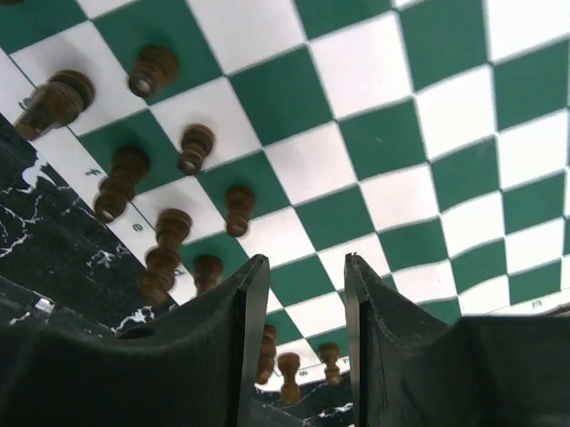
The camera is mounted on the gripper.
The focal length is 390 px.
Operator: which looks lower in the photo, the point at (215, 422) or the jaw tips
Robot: The point at (215, 422)
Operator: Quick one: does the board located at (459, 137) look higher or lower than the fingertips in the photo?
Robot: Higher
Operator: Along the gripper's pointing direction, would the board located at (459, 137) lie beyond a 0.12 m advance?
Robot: No
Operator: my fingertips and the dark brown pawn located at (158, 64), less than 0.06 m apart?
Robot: No
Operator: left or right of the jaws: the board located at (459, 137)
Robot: Right
